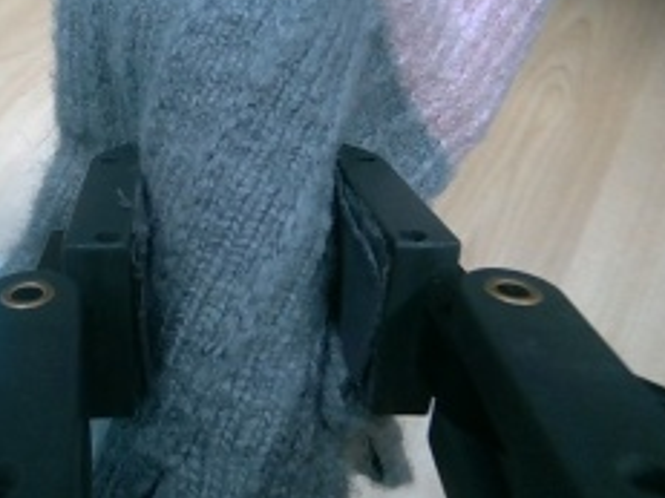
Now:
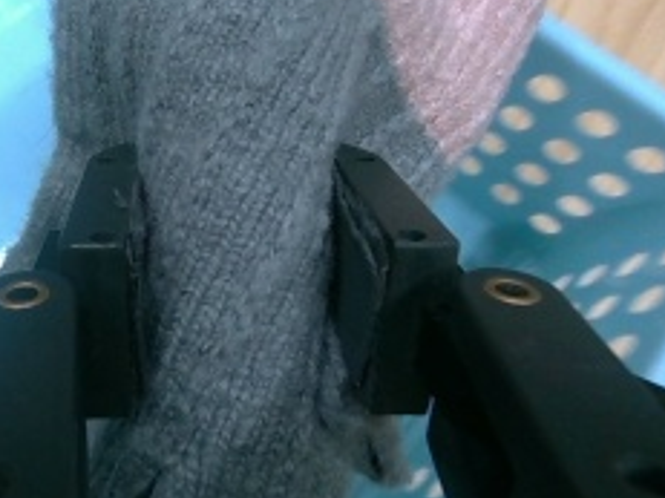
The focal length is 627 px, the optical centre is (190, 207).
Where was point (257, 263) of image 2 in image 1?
moved
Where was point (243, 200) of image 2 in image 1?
moved
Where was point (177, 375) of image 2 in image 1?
moved
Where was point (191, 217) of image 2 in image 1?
moved
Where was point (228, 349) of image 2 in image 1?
moved
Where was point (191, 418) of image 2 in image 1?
moved
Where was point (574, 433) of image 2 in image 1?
on the gripper
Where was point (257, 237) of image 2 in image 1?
moved
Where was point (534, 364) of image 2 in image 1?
on the gripper
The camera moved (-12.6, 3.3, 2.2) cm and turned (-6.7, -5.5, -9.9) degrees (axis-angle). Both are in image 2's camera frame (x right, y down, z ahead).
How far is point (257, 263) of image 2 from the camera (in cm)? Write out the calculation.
In image 1: it moved, so can't triangulate
Depth by eye ≈ 8.7 cm
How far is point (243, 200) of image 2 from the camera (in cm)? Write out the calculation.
In image 1: it moved, so can't triangulate
Depth by eye ≈ 8.8 cm
